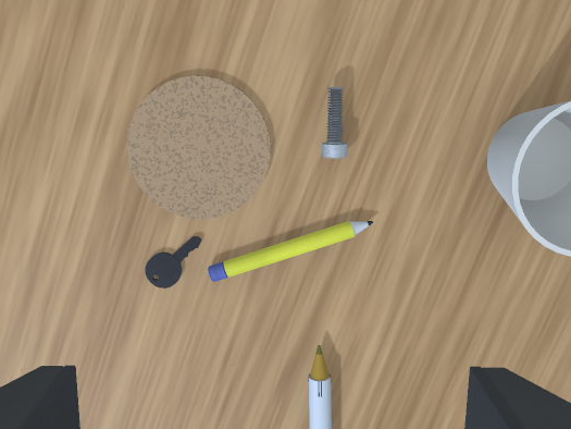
Input: Depth of the bolt @ (334, 126) from the viewer? [cm]
Output: 36.8 cm
Input: i need the depth for the marker @ (320, 414)
[cm]
Output: 40.7 cm
Input: distance from camera to the cup @ (568, 174)? [cm]
Output: 38.4 cm
